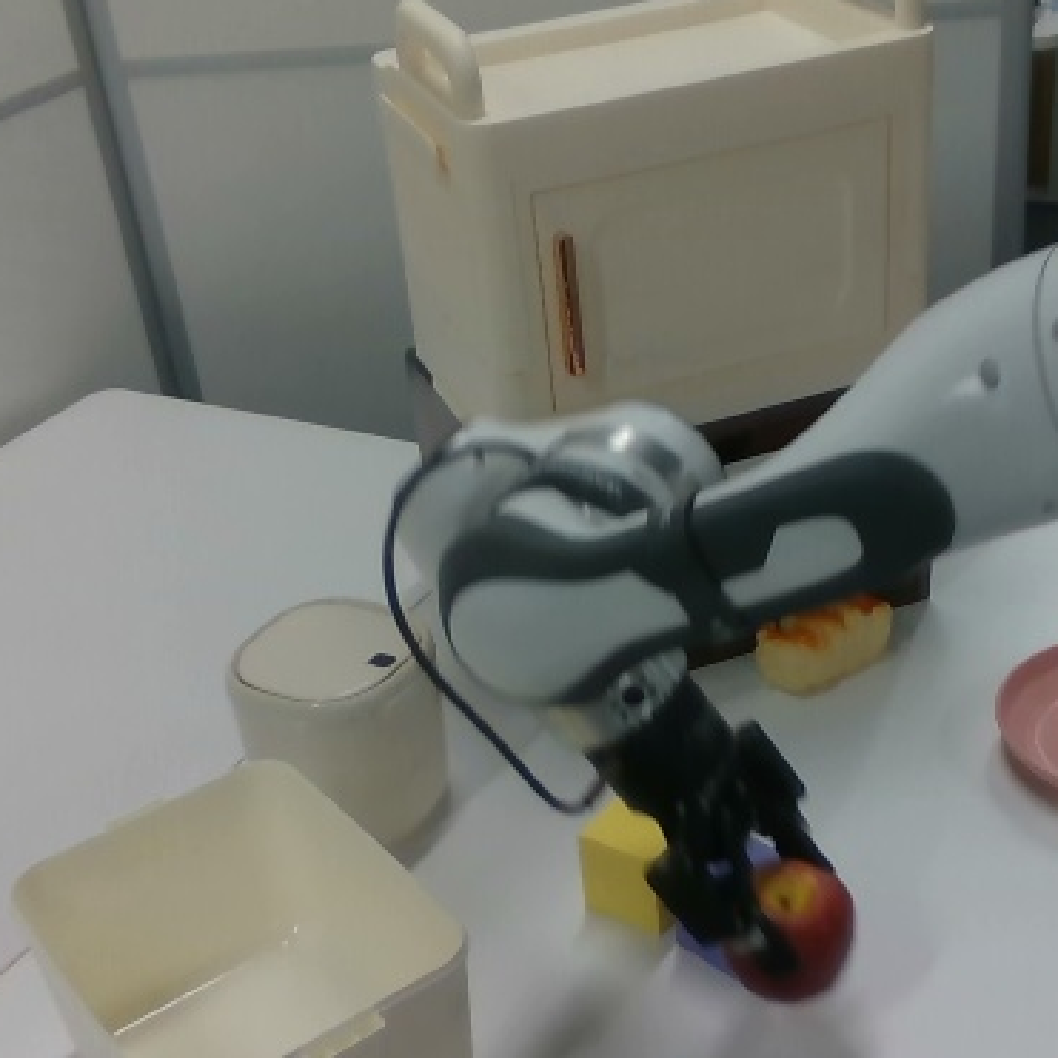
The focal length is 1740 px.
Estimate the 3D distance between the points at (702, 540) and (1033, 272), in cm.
17.1
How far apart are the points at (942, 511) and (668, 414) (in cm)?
20.4
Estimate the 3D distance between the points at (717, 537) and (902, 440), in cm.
8.8
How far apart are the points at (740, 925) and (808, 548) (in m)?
0.30
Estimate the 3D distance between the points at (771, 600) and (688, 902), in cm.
26.1
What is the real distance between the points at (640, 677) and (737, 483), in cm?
21.2
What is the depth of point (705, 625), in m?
0.76
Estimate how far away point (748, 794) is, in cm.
98.0
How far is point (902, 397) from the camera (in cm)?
70.1
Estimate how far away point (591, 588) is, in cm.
76.3
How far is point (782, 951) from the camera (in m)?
0.96
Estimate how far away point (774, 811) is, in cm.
99.6
